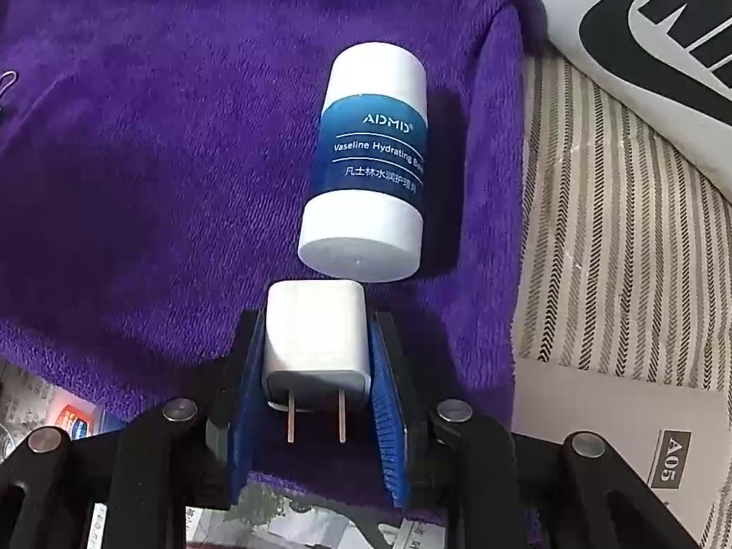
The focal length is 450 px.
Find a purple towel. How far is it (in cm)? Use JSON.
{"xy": [133, 194], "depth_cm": 16.7}
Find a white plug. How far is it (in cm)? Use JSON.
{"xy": [314, 322], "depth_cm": 11.1}
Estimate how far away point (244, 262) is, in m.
0.15
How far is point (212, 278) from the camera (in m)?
0.15
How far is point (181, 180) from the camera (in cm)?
16.8
